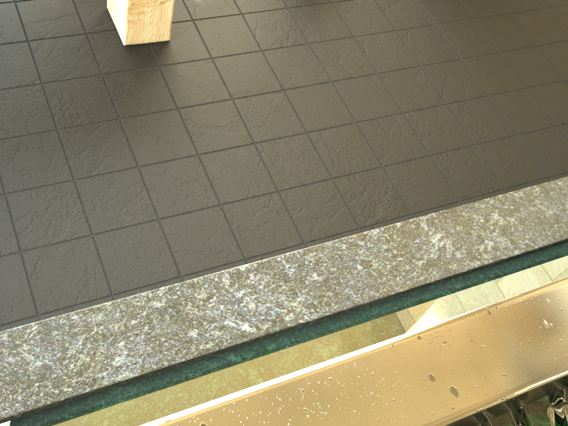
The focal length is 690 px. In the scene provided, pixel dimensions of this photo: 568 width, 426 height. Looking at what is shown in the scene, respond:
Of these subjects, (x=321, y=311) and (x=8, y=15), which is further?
(x=8, y=15)

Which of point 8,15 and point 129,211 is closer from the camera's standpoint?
point 129,211

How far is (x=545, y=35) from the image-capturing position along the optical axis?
232 cm

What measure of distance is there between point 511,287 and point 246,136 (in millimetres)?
751

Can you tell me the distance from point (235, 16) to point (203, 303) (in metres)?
0.98

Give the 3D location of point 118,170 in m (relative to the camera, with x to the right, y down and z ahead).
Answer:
(-0.39, -0.10, 1.62)

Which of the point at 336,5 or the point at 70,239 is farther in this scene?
the point at 336,5

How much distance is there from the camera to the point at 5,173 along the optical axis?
1537mm

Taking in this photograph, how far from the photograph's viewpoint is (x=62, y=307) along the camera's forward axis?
1397mm

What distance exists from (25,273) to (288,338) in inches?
22.6

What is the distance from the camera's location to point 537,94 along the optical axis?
7.03 ft

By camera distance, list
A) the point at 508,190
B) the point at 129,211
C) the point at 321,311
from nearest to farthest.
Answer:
the point at 321,311, the point at 129,211, the point at 508,190

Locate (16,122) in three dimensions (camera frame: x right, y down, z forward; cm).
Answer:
(-64, -22, 162)

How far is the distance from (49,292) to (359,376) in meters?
0.94

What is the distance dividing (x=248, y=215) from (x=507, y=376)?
39.6 inches

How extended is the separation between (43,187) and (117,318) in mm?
407

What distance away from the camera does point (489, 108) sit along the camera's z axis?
2.05 meters

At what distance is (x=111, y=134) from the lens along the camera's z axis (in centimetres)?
167

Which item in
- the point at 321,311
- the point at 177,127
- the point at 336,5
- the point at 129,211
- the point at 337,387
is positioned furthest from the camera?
the point at 336,5

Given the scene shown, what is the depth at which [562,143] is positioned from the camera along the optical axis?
2044 millimetres

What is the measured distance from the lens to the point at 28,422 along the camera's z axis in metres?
1.25

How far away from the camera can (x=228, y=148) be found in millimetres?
1737

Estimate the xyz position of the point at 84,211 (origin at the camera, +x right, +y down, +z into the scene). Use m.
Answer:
(-0.45, 0.00, 1.53)
